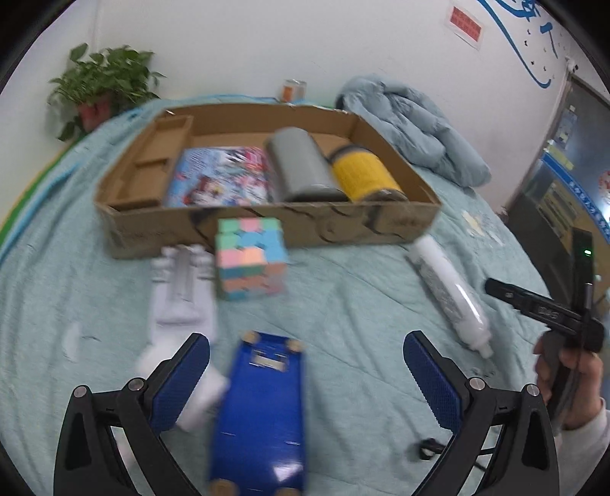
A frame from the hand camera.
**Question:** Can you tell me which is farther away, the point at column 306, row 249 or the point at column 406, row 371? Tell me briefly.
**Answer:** The point at column 306, row 249 is the more distant one.

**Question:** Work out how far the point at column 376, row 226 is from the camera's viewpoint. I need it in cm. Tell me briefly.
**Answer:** The point at column 376, row 226 sits about 28.2 centimetres away.

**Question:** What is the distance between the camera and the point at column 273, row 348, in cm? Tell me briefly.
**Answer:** Depth: 18.1 centimetres.

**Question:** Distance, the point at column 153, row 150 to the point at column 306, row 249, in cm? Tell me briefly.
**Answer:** My estimate is 30.6 centimetres.

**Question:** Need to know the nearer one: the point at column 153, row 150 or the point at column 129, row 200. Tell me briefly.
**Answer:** The point at column 129, row 200 sits closer.

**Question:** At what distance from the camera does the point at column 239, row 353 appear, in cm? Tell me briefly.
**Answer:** 16.9 centimetres from the camera.

